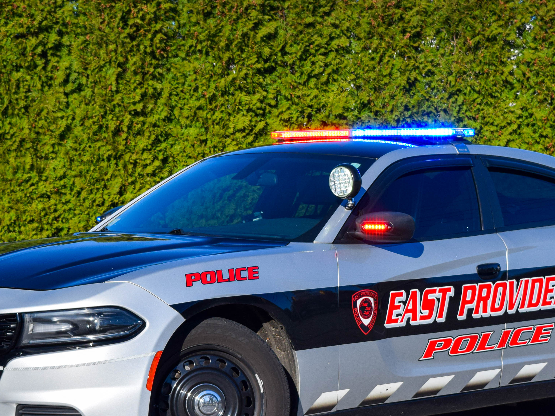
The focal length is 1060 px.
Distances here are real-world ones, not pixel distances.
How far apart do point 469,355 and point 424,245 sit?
25.9 inches

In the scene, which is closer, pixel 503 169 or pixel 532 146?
pixel 503 169

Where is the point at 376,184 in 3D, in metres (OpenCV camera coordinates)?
(0.54, -0.13, 5.79)

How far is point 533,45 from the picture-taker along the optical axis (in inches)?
494

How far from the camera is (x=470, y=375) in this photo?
584 centimetres

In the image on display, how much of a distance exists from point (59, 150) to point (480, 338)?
7.12 meters

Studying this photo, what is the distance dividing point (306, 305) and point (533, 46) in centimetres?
828

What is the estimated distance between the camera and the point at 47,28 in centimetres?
1190

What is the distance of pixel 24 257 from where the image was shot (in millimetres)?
5257

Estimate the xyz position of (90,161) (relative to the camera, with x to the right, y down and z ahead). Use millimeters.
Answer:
(-2097, -520, 11912)

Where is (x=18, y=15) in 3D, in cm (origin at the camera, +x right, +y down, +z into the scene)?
(-289, -215, 1184)

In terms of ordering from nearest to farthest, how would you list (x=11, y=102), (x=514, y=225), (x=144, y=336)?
(x=144, y=336)
(x=514, y=225)
(x=11, y=102)

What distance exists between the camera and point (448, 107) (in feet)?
41.0

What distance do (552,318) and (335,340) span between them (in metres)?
1.56

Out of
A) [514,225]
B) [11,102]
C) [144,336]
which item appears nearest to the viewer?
[144,336]

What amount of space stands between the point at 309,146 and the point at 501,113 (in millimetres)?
6682

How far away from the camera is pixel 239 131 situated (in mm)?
12158

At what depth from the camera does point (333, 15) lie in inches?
486

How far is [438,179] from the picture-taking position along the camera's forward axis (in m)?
6.07

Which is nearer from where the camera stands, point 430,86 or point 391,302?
point 391,302

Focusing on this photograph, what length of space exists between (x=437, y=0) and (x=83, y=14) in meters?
4.11

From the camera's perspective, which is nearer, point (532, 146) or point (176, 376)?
point (176, 376)

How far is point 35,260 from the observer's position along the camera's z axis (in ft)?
16.9
